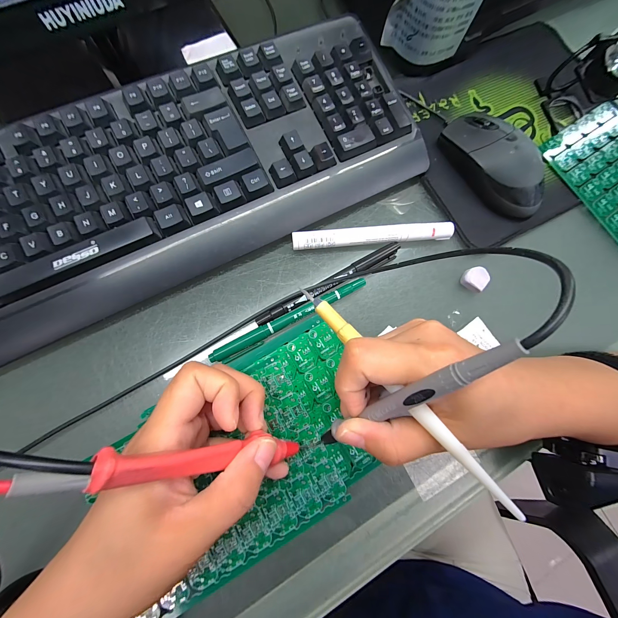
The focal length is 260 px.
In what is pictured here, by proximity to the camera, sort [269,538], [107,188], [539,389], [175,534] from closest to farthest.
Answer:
1. [175,534]
2. [539,389]
3. [269,538]
4. [107,188]

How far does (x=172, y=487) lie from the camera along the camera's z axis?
4.65 inches

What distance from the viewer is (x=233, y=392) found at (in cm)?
13.8

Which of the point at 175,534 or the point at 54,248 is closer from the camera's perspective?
the point at 175,534

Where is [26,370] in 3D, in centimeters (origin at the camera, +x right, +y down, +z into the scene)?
(-21.8, 4.8, 20.1)

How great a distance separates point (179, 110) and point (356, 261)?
0.614 feet

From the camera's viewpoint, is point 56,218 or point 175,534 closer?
point 175,534

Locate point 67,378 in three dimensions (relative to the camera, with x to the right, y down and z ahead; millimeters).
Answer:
(-186, 53, 199)

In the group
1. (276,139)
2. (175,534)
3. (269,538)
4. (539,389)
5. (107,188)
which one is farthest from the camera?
(276,139)

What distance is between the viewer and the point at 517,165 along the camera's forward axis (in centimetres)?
22.5

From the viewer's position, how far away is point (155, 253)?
201mm

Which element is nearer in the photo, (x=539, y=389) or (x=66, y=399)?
(x=539, y=389)

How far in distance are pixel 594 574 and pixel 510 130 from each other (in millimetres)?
543

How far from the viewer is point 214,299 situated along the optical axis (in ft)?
0.72

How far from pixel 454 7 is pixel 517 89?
0.395 feet

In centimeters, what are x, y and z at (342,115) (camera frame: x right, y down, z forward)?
(2.9, -16.6, 22.3)

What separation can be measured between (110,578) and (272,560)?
0.12 m

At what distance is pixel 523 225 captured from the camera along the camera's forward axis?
0.25 metres

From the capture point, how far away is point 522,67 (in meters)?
0.29

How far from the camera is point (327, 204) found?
9.02 inches

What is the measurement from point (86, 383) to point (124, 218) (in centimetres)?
12.9

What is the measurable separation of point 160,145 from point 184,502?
24.0 cm

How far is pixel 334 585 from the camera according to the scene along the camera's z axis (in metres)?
0.19
